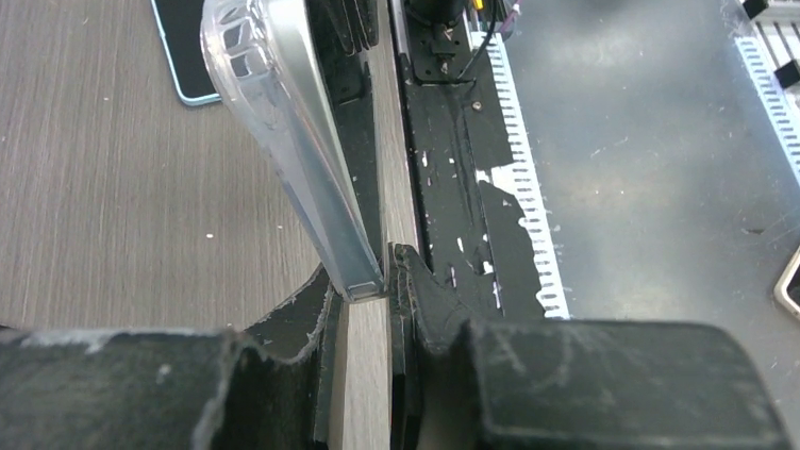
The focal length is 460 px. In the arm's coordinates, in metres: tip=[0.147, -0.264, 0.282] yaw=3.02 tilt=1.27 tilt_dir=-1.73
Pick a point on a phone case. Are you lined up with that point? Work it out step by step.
Phone case: at (283, 99)
Where the gripper would land if it went straight down: (334, 336)
Error right in the image ~ -0.024 m
Error up in the image ~ 0.003 m
Image right, in the arm's axes = (cos(yaw), sin(yaw)) = (cos(3.02), sin(3.02)) = (-0.993, 0.121)
Image up, in the arm's axes = (-sin(yaw), cos(yaw)) = (-0.121, -0.993)
Move = error right * image right + error up * image up = -0.024 * (-0.993, 0.121) + 0.003 * (-0.121, -0.993) = (0.023, -0.006) m
New position = tip + move = (0.147, -0.264) + (0.023, -0.006) = (0.170, -0.270) m
Length of the move = sqrt(0.023**2 + (-0.006)**2) = 0.024 m
Lined up (within 0.02 m)? 0.024 >= 0.02, so no
